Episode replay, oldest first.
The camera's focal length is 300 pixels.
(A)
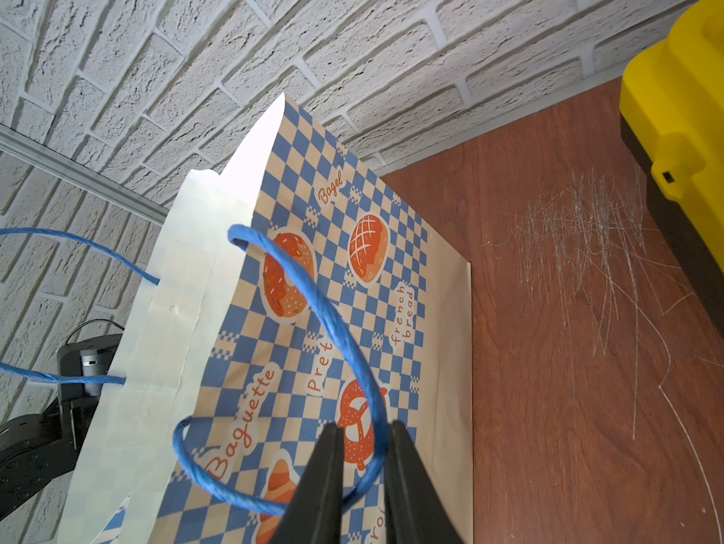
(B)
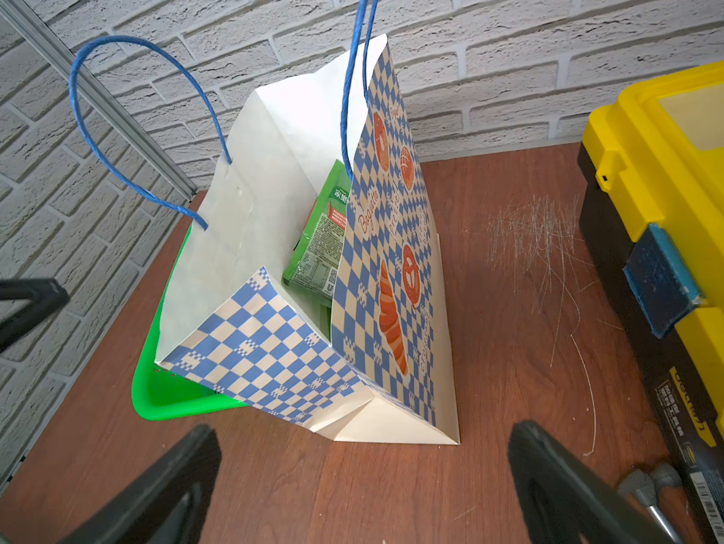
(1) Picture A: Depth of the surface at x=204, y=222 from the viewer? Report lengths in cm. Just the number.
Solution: 28.2
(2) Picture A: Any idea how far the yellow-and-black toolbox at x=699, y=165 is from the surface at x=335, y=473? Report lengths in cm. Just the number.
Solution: 21.9
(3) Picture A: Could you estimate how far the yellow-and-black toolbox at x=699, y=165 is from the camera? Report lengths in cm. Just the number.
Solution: 15.2
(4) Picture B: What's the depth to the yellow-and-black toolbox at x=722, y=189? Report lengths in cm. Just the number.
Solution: 19.6
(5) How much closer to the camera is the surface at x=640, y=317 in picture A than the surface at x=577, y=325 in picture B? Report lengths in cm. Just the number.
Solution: 8.8
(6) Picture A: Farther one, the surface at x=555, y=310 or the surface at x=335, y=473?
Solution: surface at x=555, y=310
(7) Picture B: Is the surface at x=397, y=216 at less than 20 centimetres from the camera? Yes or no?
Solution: No.
